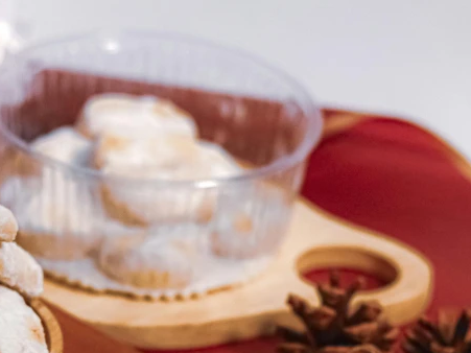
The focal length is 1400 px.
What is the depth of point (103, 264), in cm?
63.8
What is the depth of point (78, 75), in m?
0.766
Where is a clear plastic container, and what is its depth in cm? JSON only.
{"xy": [149, 208], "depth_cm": 63.2}
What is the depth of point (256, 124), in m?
0.749
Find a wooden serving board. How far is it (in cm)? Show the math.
Position in the image: (255, 293)
Edge pixels: (51, 303), (430, 268)
Apparent span = sqrt((430 - 51)^2 + (303 - 268)^2) = 381 px
Actual span ≈ 17.4 cm
Distance from the camera = focal length * actual span / apparent span = 1400 * 17.4 / 381 = 63.9 cm
